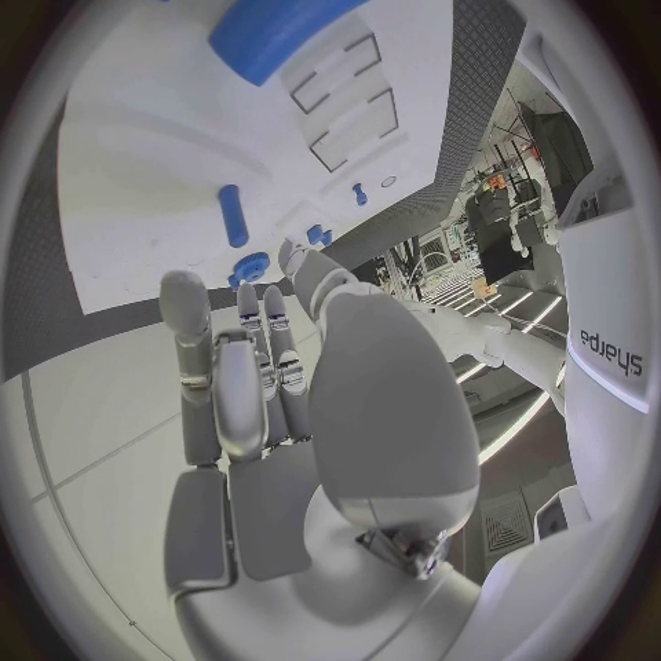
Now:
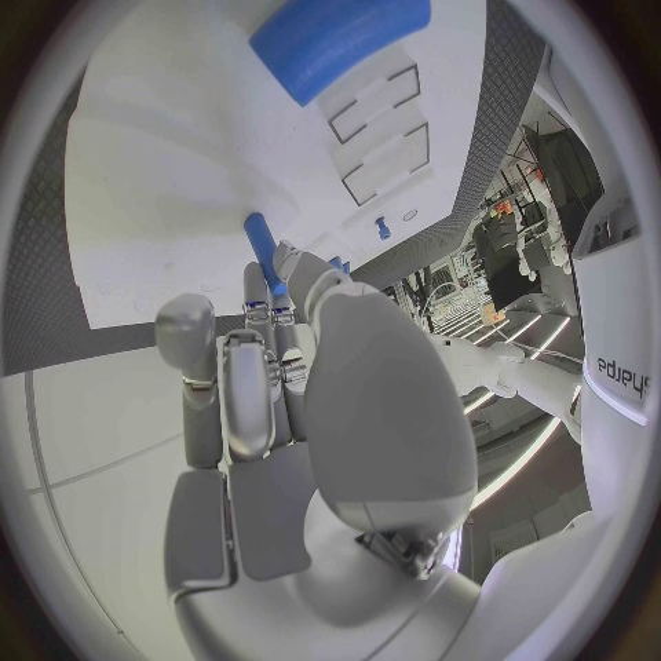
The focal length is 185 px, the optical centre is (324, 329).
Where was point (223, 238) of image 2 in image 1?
[203, 212]
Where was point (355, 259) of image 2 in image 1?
[337, 227]
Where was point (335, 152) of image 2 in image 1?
[301, 122]
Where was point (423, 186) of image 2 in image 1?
[399, 152]
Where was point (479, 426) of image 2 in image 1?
[470, 397]
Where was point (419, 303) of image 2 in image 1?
[408, 273]
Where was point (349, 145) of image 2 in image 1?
[313, 114]
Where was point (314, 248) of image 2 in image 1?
[293, 216]
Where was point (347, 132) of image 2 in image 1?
[311, 103]
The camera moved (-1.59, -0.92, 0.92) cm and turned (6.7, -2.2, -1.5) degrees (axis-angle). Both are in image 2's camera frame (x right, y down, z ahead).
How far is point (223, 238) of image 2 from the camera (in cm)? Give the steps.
Same point in image 1: (203, 212)
Lens distortion: too large to triangulate
Estimated depth: about 13.7 cm
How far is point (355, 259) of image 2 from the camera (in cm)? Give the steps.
Same point in image 1: (337, 227)
Lens distortion: too large to triangulate
Estimated depth: about 29.5 cm
